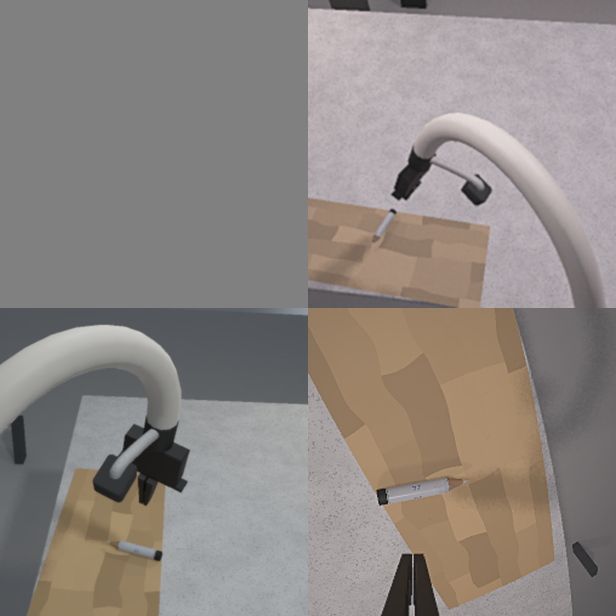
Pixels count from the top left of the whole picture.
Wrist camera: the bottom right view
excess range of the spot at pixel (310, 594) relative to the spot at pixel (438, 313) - 13.2 cm
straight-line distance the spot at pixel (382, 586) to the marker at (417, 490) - 18.5 cm
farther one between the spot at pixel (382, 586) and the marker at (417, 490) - the spot at pixel (382, 586)
